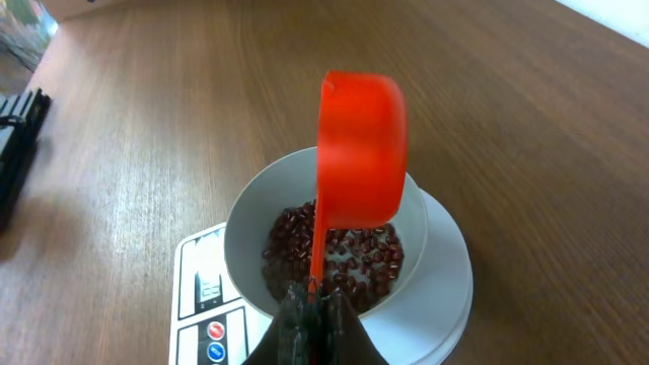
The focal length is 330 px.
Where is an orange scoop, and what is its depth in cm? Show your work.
Location: (363, 123)
Edge pixels: (317, 181), (402, 185)
Apparent span = sqrt((402 - 317)**2 + (185 - 181)**2) = 85 px
Real span ~ 2.6 cm
Depth = focal length * real span / apparent span = 330 * 2.6 / 85 = 10.1 cm
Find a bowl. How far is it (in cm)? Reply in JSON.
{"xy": [280, 188], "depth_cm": 23.6}
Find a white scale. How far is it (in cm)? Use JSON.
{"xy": [416, 330], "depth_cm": 19.3}
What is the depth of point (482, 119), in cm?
33.7
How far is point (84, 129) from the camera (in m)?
0.464
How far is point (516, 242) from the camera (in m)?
0.254
